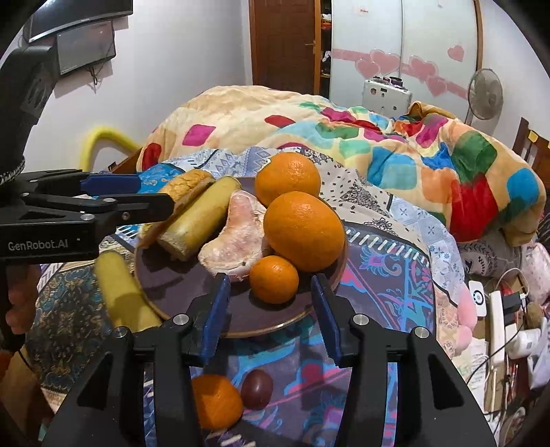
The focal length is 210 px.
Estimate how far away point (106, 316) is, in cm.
13.9
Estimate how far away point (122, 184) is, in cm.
15.2
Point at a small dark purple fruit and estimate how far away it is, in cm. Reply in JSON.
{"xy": [256, 390], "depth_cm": 9.7}
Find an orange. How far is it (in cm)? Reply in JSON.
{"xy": [302, 228], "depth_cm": 13.3}
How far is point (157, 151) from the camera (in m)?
0.599
